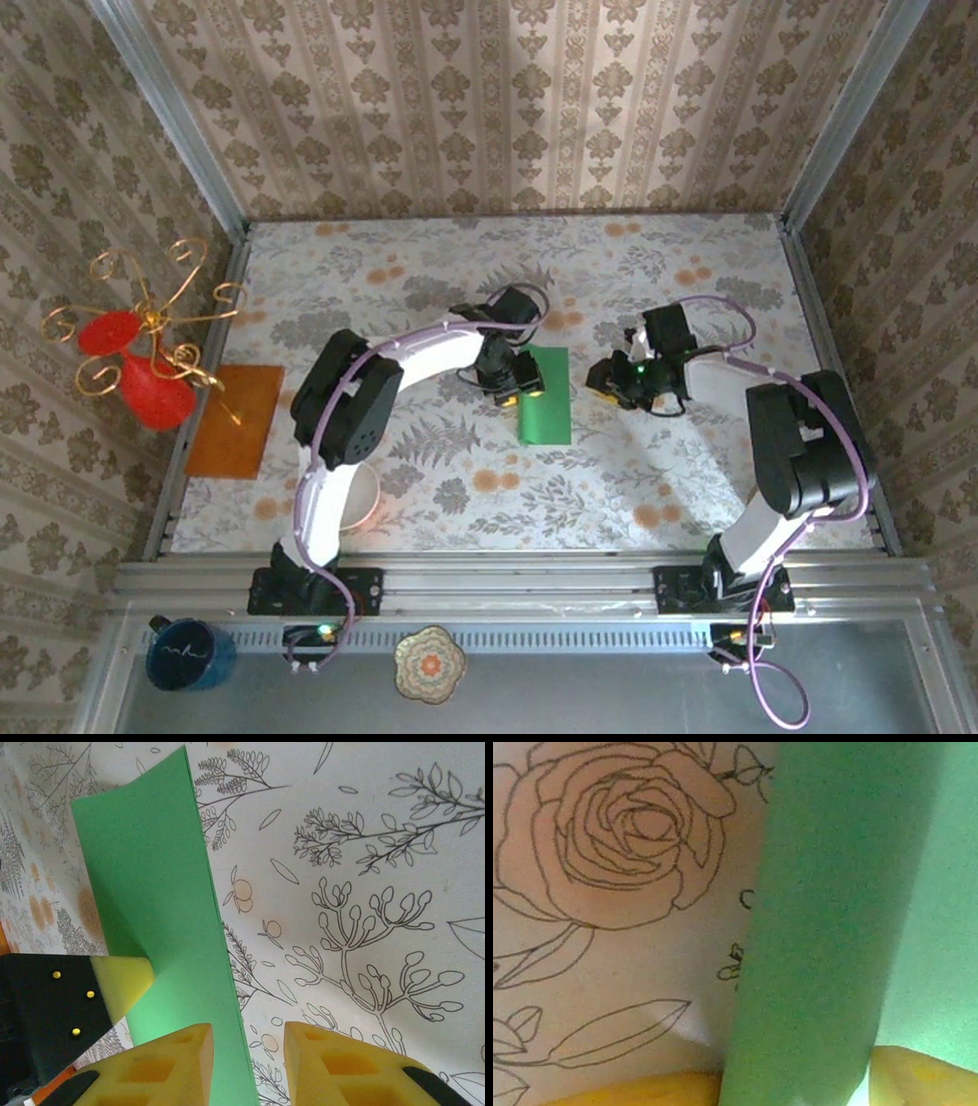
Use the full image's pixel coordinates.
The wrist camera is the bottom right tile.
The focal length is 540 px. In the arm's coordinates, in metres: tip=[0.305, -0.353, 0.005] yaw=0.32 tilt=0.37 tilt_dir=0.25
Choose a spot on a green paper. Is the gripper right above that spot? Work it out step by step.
Green paper: at (950, 823)
Where the gripper would land: (785, 1074)
Error right in the image ~ 0.025 m
Error up in the image ~ 0.044 m
Image right, in the arm's axes = (cos(yaw), sin(yaw)) = (cos(0.32), sin(0.32)) = (0.949, 0.315)
Image up, in the arm's axes = (-sin(yaw), cos(yaw)) = (-0.315, 0.949)
Move = error right * image right + error up * image up = 0.025 * (0.949, 0.315) + 0.044 * (-0.315, 0.949) = (0.010, 0.050) m
Target = tip + move = (0.305, -0.353) + (0.010, 0.050) = (0.315, -0.303) m
Distance to move = sqrt(0.010**2 + 0.050**2) = 0.051 m
Lined up (within 0.02 m)? 0.051 >= 0.02, so no
